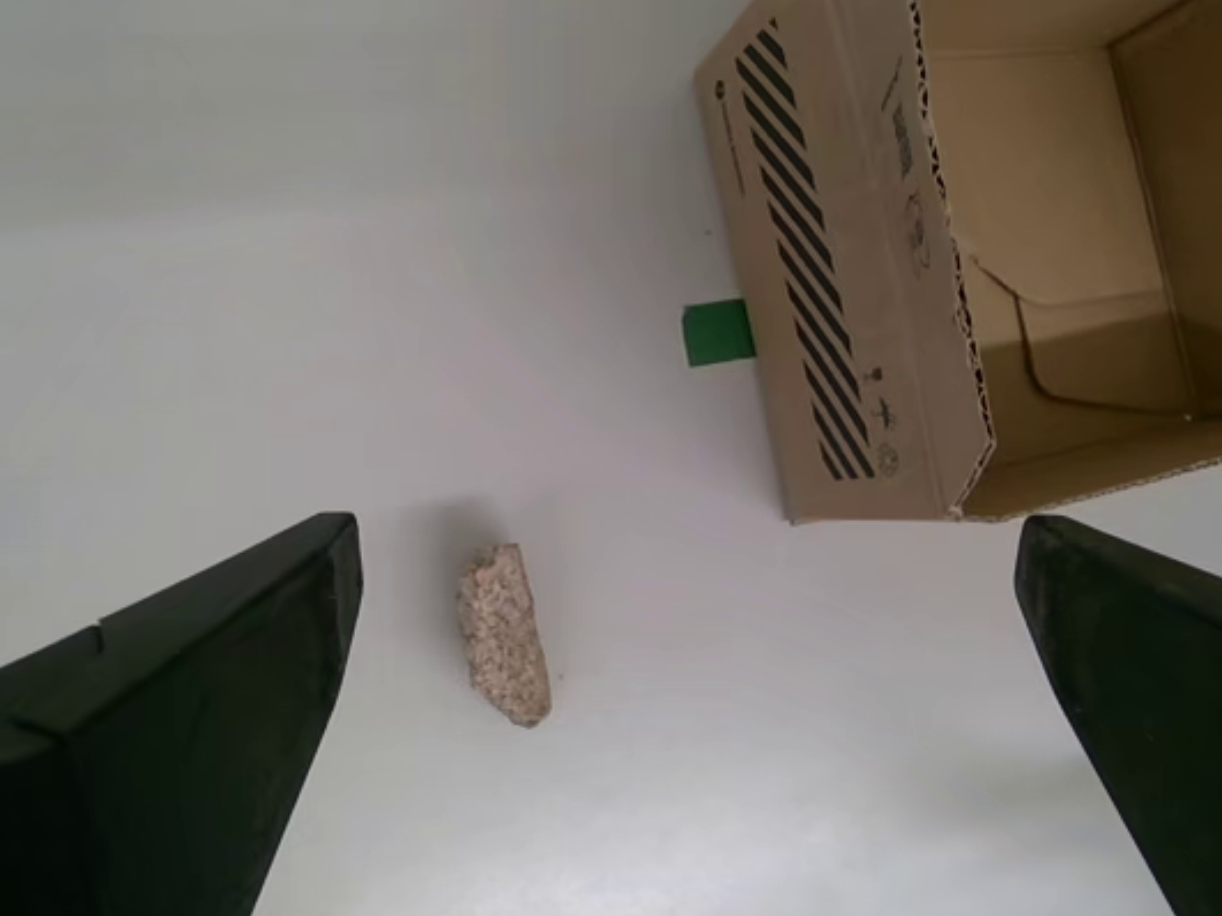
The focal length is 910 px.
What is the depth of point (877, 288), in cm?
28.7
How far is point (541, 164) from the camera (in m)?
0.356
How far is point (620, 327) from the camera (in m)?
0.360
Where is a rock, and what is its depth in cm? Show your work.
Pixel: (495, 597)
Edges: (484, 550), (519, 724)
Apparent span = √((519 − 484)² + (724 − 550)²) = 177 px
True span ≈ 6.1 cm
Distance from the camera = focal length × true span / apparent span = 910 × 6.1 / 177 = 31.4 cm
